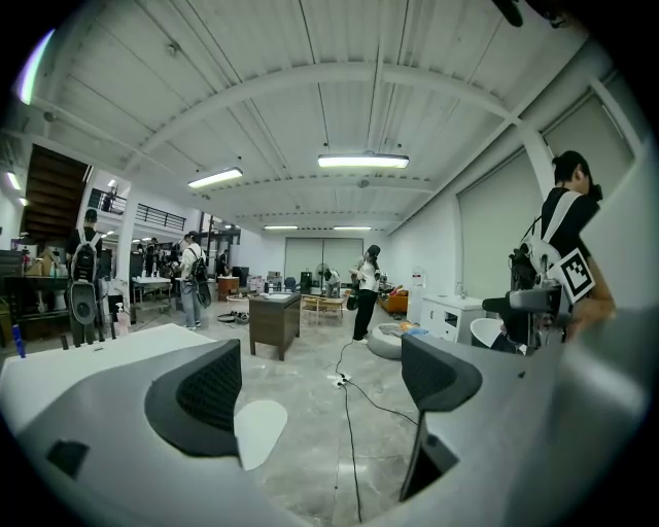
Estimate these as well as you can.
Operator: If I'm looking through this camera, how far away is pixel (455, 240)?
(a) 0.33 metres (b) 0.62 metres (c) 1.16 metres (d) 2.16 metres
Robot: d
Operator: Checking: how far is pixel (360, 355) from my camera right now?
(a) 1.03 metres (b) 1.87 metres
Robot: b
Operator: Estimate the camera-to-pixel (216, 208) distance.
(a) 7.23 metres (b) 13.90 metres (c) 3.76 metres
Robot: c
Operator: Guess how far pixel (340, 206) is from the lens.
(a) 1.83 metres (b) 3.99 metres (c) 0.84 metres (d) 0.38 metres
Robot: b
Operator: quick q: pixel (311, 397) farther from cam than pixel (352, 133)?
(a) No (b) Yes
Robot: a
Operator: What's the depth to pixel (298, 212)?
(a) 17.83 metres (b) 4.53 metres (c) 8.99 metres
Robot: b
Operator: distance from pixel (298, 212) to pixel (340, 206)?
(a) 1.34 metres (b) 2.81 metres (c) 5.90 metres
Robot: a
